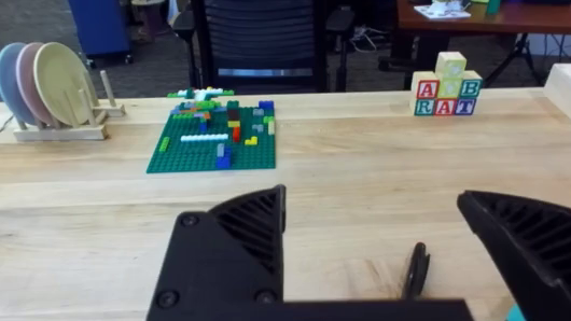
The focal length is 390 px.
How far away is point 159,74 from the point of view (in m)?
3.052

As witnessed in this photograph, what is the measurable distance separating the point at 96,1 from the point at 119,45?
0.348 metres

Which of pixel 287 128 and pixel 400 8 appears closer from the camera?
pixel 287 128

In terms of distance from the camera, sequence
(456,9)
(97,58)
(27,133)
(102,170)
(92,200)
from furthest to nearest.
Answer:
(97,58), (456,9), (27,133), (102,170), (92,200)

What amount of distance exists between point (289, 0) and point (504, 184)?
104.2 cm

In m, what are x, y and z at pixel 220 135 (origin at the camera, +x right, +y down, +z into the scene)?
(-0.091, -0.035, 0.548)

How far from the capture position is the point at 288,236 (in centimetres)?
40.1

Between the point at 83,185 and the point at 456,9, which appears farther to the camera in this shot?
the point at 456,9

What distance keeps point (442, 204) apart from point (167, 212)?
0.305 m

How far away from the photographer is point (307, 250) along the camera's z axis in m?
0.384

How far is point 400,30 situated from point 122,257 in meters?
1.298

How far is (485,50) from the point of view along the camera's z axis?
10.379 ft

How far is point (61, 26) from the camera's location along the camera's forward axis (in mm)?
4053

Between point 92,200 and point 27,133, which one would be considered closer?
point 92,200

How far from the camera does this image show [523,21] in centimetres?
134.3

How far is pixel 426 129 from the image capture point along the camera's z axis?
0.564 m

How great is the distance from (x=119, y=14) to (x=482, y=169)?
309.3 cm

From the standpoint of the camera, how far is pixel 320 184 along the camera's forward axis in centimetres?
46.7

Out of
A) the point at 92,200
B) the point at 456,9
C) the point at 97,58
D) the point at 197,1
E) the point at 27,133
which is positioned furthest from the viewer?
the point at 97,58

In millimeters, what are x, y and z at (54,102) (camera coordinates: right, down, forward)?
(-310, -77, 530)

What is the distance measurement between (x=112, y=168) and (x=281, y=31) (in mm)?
1010

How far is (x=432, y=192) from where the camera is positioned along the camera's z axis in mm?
450

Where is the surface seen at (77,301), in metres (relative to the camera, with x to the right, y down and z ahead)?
(-0.183, 0.124, 0.347)
